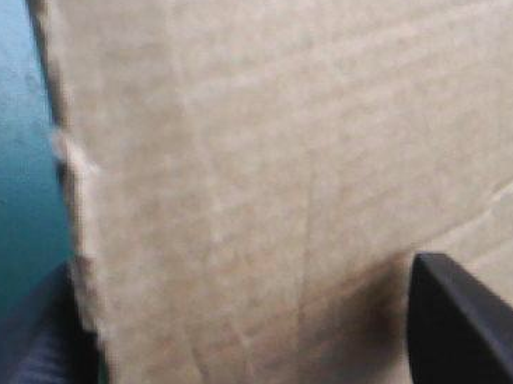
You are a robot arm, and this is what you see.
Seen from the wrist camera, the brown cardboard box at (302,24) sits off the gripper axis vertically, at five centimetres up.
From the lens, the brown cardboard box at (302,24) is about ten centimetres away.
